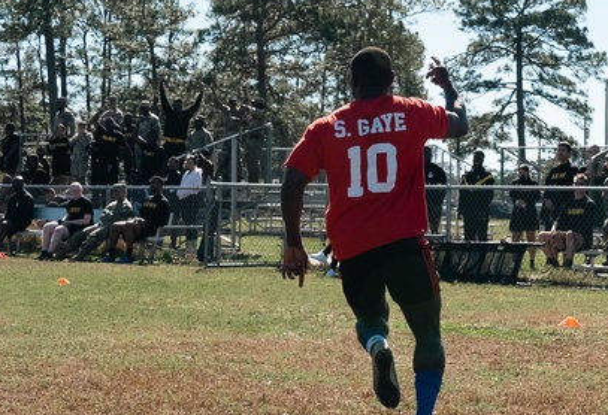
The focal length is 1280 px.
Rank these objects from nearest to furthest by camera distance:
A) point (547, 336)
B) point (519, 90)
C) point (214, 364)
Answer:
point (214, 364), point (547, 336), point (519, 90)

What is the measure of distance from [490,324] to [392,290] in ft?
17.7

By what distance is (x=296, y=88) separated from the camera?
57.0 metres

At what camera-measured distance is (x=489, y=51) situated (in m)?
77.0

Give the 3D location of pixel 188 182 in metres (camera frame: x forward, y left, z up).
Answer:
(22.15, 2.00, 0.43)

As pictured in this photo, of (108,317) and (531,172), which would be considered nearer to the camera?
(108,317)

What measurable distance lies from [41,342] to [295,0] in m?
47.8

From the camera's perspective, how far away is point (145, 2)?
5700 centimetres

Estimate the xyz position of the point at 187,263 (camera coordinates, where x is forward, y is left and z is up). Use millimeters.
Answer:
(20678, 1894, -909)

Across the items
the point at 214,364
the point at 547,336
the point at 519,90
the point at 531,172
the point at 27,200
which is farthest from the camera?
the point at 519,90

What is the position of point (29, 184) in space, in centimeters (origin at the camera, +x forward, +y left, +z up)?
(2465, 536, 45)

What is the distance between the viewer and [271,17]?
5593 centimetres

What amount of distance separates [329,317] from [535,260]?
702 centimetres

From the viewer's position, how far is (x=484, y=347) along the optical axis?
990 cm

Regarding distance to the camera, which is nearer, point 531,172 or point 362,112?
point 362,112

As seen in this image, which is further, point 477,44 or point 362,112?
point 477,44

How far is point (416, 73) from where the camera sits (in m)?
60.5

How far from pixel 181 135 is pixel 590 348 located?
14770 mm

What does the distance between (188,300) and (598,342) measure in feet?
15.2

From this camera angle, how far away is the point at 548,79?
76.7m

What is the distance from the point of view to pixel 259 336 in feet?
33.5

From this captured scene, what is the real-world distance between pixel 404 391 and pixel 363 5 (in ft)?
167

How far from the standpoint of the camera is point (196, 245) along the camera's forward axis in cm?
2147
